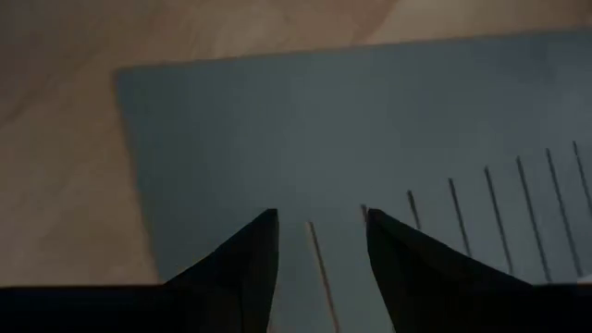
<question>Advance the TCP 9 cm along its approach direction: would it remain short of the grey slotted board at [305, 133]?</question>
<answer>Nope</answer>
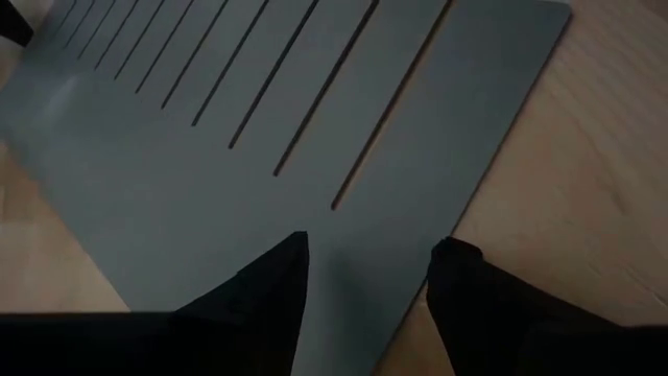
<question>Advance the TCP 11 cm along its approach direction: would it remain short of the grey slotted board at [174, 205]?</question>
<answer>Nope</answer>
